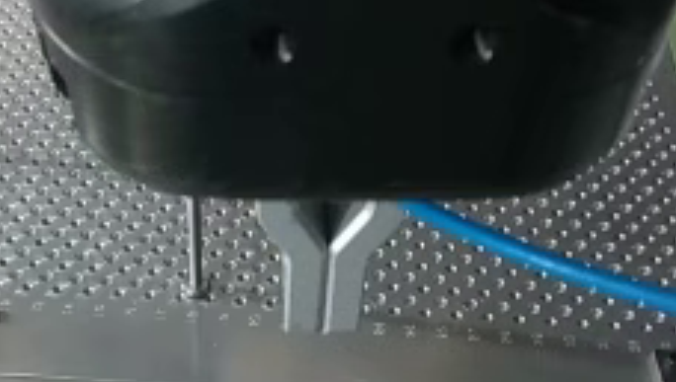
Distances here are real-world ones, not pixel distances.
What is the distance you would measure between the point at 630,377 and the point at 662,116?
0.272 metres

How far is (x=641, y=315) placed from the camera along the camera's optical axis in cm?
60.8

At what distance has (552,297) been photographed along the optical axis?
610 mm

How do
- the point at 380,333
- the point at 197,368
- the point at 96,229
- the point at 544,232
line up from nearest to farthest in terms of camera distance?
1. the point at 197,368
2. the point at 380,333
3. the point at 96,229
4. the point at 544,232

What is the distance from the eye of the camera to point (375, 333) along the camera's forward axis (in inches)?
22.54

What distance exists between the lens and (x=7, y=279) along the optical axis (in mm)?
571

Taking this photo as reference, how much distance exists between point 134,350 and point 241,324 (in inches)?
2.74

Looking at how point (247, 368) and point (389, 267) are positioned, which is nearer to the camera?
point (247, 368)

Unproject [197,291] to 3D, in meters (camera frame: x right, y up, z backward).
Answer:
(-0.091, -0.065, -0.577)

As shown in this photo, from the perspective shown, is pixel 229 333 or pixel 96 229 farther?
pixel 96 229

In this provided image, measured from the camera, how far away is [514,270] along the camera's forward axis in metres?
0.624

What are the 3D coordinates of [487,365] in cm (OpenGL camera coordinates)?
(9.2, -10.9, -56.4)

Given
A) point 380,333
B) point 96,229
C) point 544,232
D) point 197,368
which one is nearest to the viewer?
point 197,368

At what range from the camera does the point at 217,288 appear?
0.585 m

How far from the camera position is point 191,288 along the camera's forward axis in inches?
22.75

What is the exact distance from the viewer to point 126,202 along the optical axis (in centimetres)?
63.2

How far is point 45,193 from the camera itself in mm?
630

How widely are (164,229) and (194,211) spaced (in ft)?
0.268

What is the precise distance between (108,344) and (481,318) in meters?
0.240

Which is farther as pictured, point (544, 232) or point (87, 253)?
point (544, 232)

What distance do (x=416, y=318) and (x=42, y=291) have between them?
0.243 metres

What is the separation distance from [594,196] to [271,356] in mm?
283

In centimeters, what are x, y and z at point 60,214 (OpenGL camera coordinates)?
(-19.4, -1.6, -61.8)
